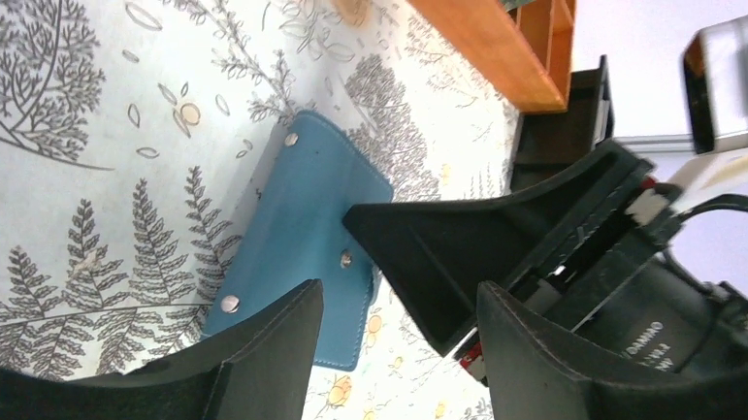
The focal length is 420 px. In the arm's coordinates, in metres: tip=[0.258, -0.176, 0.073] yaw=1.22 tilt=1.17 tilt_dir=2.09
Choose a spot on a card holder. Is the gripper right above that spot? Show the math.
Card holder: pixel (297, 247)
Where the gripper would land: (298, 274)
Error right in the image ≈ 0.000 m
Error up in the image ≈ 0.012 m
Image right, in the arm's axes = (cos(yaw), sin(yaw)) = (cos(1.22), sin(1.22)) = (0.344, 0.939)
Image up, in the arm's axes = (-sin(yaw), cos(yaw)) = (-0.939, 0.344)
Move = error right · image right + error up · image up = 0.000 · (0.344, 0.939) + 0.012 · (-0.939, 0.344) = (-0.011, 0.004) m
New position = tip + move = (0.258, -0.176) + (-0.011, 0.004) = (0.247, -0.172) m
Distance to move = √((-0.011)² + 0.004²) = 0.012 m
Lined up (within 0.02 m)? 0.012 < 0.02, so yes
